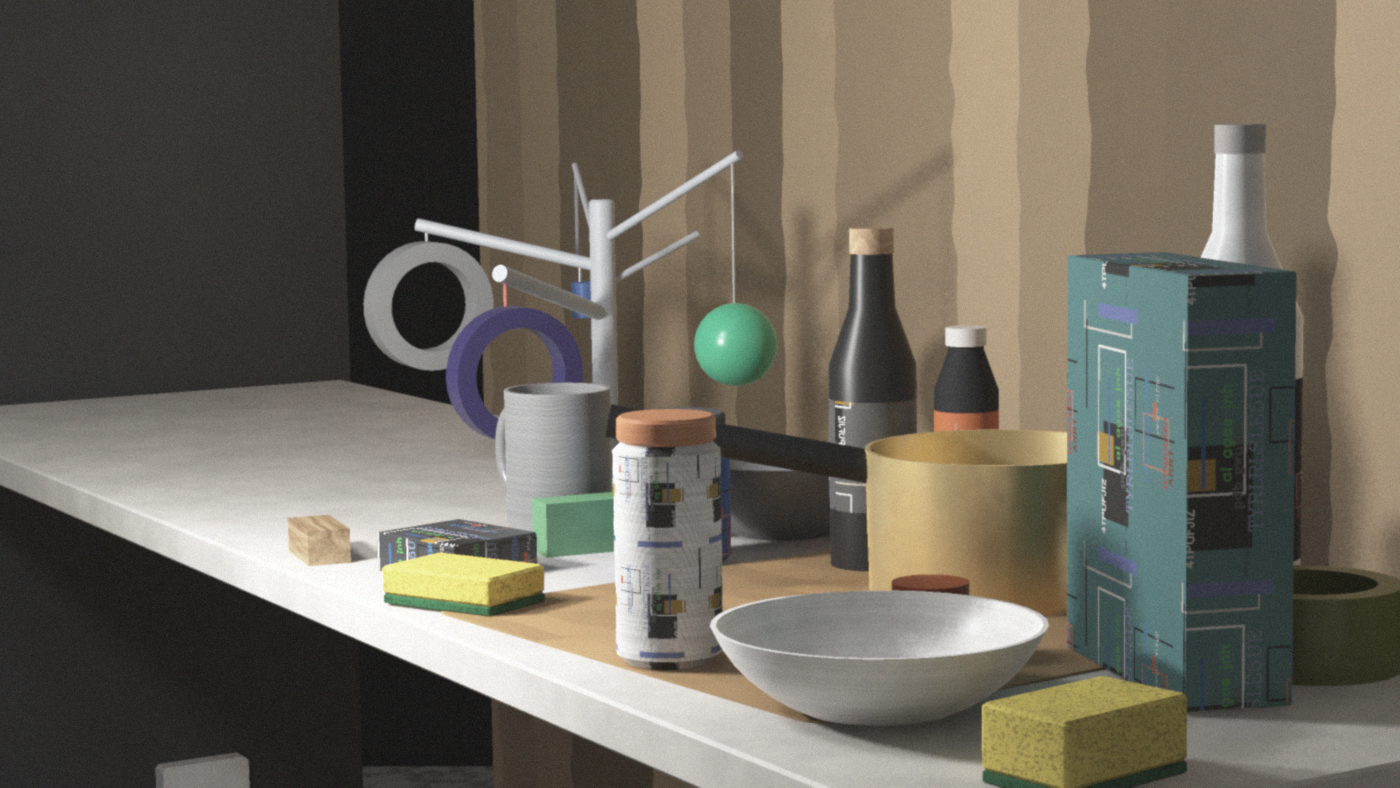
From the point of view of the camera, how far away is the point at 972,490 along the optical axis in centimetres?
163.2

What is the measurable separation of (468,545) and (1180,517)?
0.572 meters

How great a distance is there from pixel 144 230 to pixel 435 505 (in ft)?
3.009

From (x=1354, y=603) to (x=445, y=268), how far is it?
335.9 cm

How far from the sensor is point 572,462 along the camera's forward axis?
1.927 meters

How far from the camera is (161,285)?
2.921 meters

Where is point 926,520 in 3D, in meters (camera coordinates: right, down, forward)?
(0.141, 0.079, 1.648)

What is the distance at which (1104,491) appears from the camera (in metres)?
1.483

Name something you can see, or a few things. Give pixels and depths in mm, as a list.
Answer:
- box (1182, 474): 1377 mm

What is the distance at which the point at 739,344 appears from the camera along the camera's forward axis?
2.104 meters

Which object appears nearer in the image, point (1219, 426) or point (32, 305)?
point (1219, 426)

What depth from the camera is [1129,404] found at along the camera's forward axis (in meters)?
1.443

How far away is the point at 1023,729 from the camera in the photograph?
48.77 inches

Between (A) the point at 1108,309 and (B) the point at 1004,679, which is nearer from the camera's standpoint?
(B) the point at 1004,679

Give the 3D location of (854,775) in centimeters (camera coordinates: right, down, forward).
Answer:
(7.4, 18.4, 128.1)

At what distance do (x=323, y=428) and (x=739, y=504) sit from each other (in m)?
0.814

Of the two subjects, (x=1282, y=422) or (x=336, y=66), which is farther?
(x=336, y=66)

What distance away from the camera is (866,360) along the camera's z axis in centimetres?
178.5
